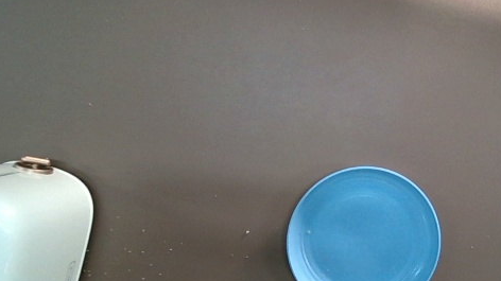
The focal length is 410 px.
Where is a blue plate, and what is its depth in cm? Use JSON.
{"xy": [363, 232], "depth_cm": 54.7}
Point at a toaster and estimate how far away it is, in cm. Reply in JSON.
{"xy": [27, 211], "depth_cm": 39.1}
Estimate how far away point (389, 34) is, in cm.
53.5
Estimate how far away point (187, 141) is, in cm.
52.9
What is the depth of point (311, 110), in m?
0.54
